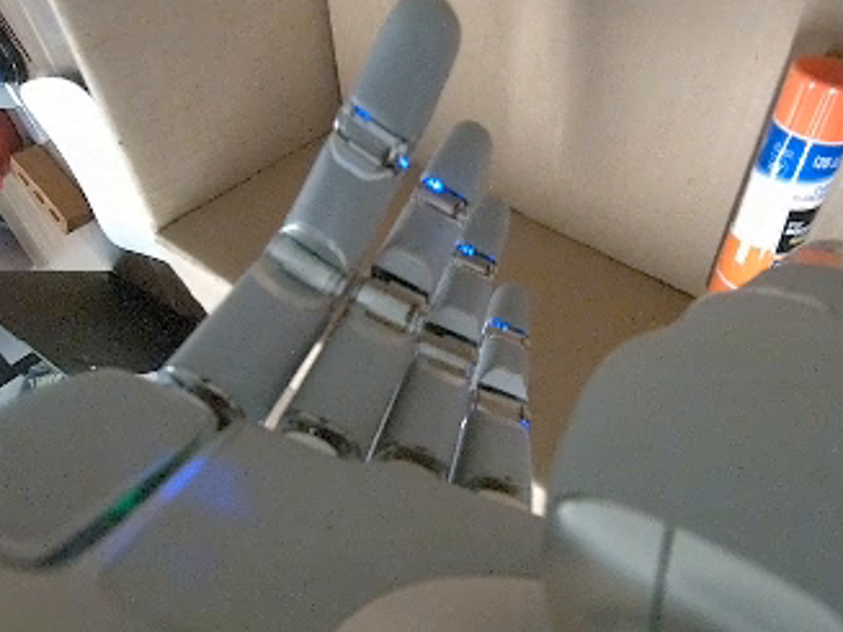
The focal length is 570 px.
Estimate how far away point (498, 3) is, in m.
0.249
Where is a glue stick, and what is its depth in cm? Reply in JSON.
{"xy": [795, 174], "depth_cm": 20.0}
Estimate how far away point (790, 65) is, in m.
0.204
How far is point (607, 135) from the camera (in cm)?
25.7
